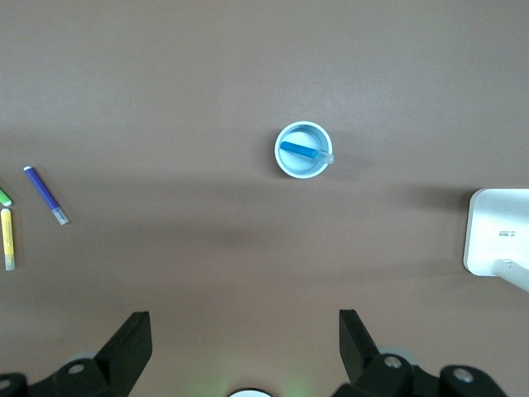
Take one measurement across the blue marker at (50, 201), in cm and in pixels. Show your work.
Physical size ≈ 13.2 cm
Edges: (26, 166), (65, 222)
Apparent size = √((65 - 26)² + (222 - 166)²) = 68 px
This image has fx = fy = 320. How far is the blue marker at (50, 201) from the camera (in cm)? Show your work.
Distance from the camera = focal length × physical size / apparent size = 320 × 13.2 / 68 = 62.1 cm
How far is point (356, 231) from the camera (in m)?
0.624
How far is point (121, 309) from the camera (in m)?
0.686
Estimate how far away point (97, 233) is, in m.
0.656
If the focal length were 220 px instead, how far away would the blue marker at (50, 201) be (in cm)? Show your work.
Distance from the camera = focal length × physical size / apparent size = 220 × 13.2 / 68 = 42.7 cm
